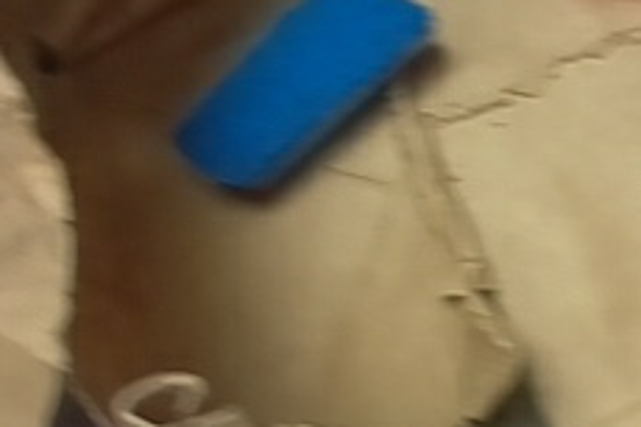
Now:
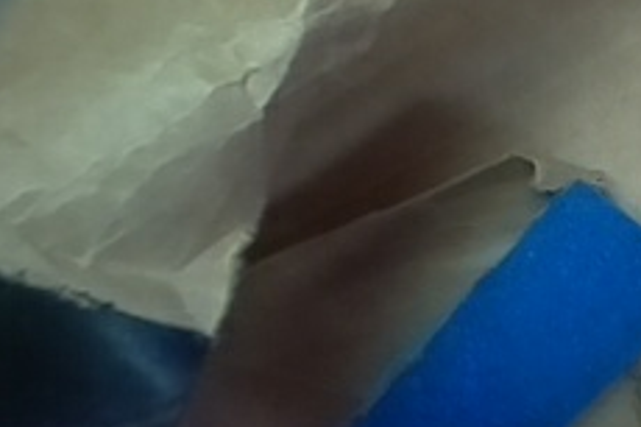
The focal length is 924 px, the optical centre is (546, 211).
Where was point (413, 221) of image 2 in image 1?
[261, 9]
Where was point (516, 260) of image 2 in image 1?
[308, 5]
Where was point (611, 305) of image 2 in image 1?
[364, 33]
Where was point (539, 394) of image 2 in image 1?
[311, 89]
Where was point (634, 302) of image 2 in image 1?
[379, 32]
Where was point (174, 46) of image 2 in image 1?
out of view
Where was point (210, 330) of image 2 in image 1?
out of view
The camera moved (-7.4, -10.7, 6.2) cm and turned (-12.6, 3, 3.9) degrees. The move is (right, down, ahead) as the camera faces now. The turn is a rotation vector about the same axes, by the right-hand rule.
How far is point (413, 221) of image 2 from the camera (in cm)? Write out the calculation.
Match in image 1: (261, 9)
Lens distortion: small
Without the rotation = (261, 9) rotated by (12.6, -3, -3.9) degrees = (161, -200)
Shift in y = -200 − 221 = -421 px
Pixels from centre = -200 − 211 = -411 px
Depth = (focal length × move down − pixels from centre × move ahead) / shift = (924 × (-10.7) − (-411) × 6.2) / (-421) = (-9886.8 − (-2548.2)) / (-421) = -7338.6 / (-421) = 17.4 cm
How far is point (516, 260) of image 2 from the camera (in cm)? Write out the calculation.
Match in image 1: (308, 5)
Lens distortion: small
Without the rotation = (308, 5) rotated by (12.6, -3, -3.9) degrees = (213, -208)
Shift in y = -208 − 260 = -468 px
Pixels from centre = -208 − 211 = -419 px
Depth = (focal length × move down − pixels from centre × move ahead) / shift = (924 × (-10.7) − (-419) × 6.2) / (-468) = (-9886.8 − (-2597.8)) / (-468) = -7289 / (-468) = 15.6 cm
